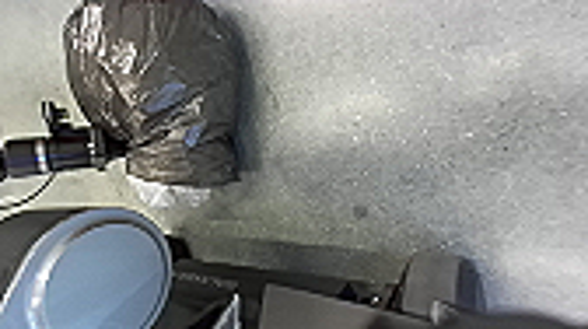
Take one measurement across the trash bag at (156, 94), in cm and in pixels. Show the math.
Real size ~ 24.0 cm
Edge pixels: (75, 94), (236, 94)
Size in the image = 236 - 75 = 161 px
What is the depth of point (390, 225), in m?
0.447
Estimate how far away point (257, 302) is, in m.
0.359
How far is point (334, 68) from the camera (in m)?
0.446
